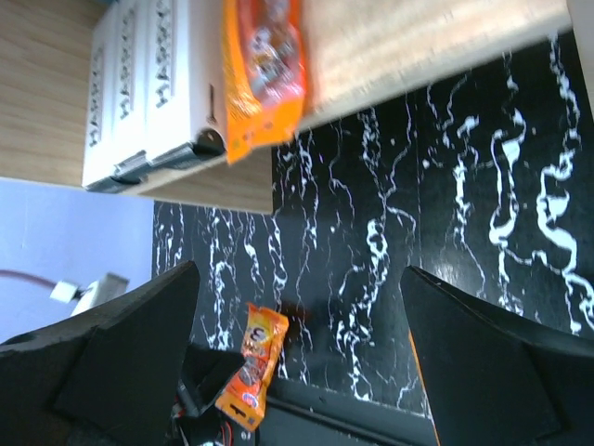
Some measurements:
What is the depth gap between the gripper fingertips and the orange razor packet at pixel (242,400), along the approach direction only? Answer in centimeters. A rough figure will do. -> 6 cm
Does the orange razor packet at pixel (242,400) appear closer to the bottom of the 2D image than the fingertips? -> yes
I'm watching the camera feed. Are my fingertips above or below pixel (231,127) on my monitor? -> below
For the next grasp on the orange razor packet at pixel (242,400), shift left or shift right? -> left
